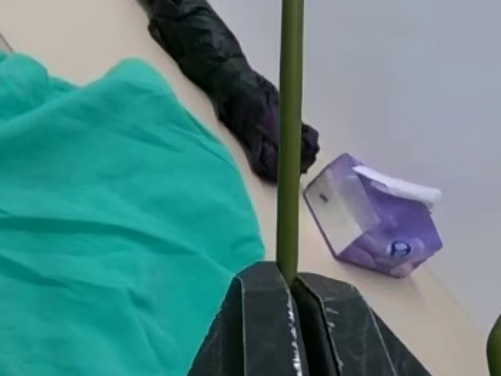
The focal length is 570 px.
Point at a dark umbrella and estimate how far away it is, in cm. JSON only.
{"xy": [186, 26], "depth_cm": 55.7}
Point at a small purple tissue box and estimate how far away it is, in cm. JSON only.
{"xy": [370, 219], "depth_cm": 51.0}
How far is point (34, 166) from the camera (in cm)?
31.1
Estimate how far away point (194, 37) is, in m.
0.56
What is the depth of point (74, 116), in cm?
34.4
